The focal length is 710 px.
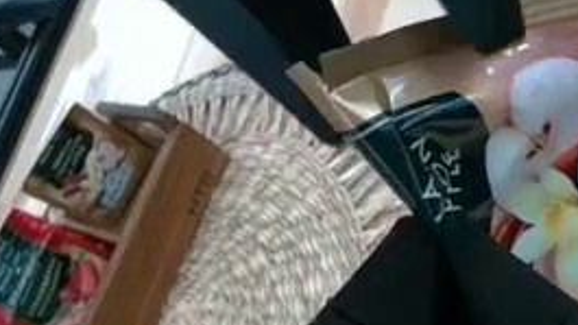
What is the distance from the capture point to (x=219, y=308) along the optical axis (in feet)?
1.449

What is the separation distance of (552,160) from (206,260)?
1.227 ft

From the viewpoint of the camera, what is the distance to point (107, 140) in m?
0.496

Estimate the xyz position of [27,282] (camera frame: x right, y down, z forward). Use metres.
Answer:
(-0.157, 0.072, 0.452)

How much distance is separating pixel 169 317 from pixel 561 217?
1.248 ft

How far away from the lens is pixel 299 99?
0.345 ft

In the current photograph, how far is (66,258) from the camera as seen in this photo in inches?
17.85

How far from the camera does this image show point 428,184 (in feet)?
0.349

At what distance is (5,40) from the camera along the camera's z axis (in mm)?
723

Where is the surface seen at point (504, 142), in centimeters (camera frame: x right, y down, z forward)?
(3.3, -0.3, 10.5)

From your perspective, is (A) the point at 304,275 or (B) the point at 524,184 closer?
(B) the point at 524,184

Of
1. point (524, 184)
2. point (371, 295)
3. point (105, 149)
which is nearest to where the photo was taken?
point (371, 295)

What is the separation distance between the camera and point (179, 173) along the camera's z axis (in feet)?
1.517

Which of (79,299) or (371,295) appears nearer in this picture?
(371,295)

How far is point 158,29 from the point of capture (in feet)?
2.033

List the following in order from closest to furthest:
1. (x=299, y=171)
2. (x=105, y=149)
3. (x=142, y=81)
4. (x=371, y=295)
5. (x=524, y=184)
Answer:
(x=371, y=295), (x=524, y=184), (x=299, y=171), (x=105, y=149), (x=142, y=81)

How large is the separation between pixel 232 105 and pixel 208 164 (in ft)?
0.190

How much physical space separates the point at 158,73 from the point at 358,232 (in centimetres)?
26.1

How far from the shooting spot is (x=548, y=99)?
10.5 centimetres

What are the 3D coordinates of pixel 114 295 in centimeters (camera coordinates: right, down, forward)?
(-10.2, 7.8, 43.8)

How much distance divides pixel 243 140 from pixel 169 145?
5.8cm

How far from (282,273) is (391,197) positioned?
8.0 cm

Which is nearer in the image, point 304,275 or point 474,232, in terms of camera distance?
point 474,232
